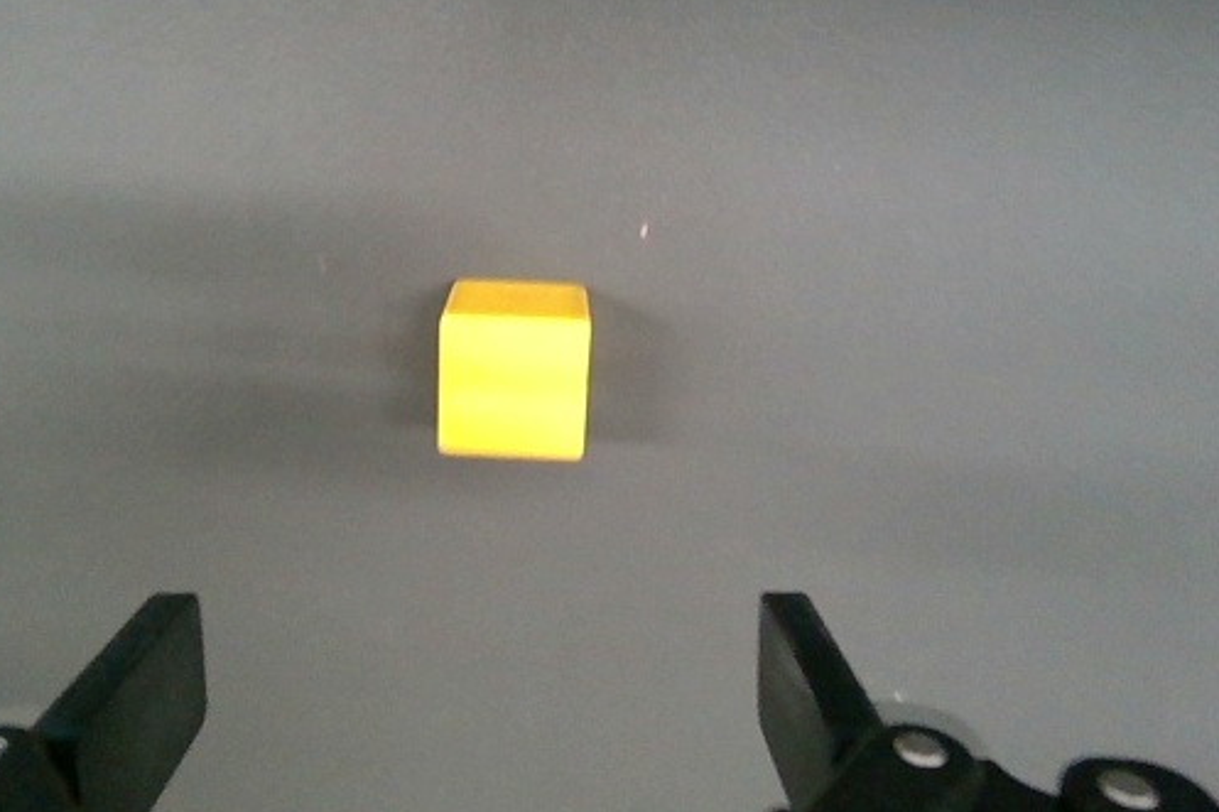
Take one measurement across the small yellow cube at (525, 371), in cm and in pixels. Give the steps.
True size: about 5.1 cm
Edge pixels: (437, 371), (589, 371)
Size in the image = 589 - 437 = 152 px
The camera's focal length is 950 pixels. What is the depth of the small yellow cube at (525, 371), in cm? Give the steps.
Distance from the camera = focal length * true size / size in the image = 950 * 5.1 / 152 = 31.9 cm
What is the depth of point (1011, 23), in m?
0.338
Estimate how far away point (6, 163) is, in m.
0.355
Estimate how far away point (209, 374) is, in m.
0.373
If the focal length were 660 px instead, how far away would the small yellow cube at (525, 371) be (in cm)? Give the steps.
Distance from the camera = focal length * true size / size in the image = 660 * 5.1 / 152 = 22.1 cm
